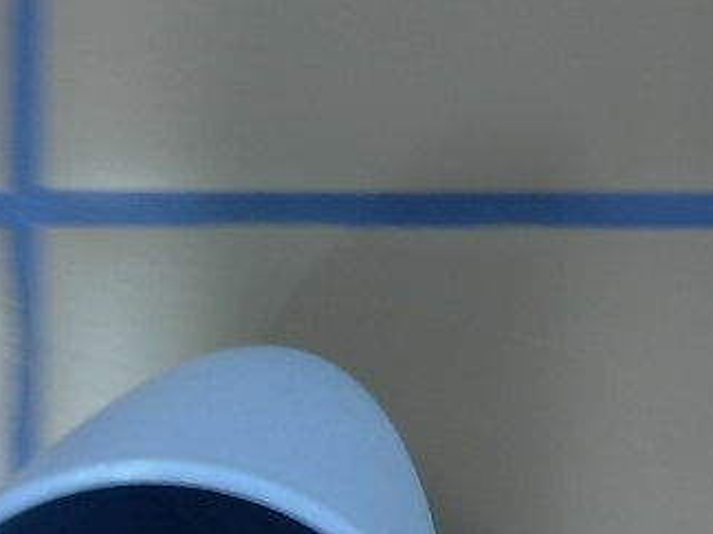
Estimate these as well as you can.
Between the spot at pixel (159, 64) and the spot at pixel (335, 528), the one that lies farther from the camera is the spot at pixel (159, 64).
For the spot at pixel (395, 212) versus the spot at pixel (95, 519), closer to the camera is the spot at pixel (95, 519).
The distance separating the spot at pixel (595, 370) and the spot at pixel (641, 330) is roughly 0.017 m.
The camera is separated from the spot at pixel (595, 370) by 0.279 m.
The photo places the spot at pixel (258, 223) at a depth of 0.278 m.
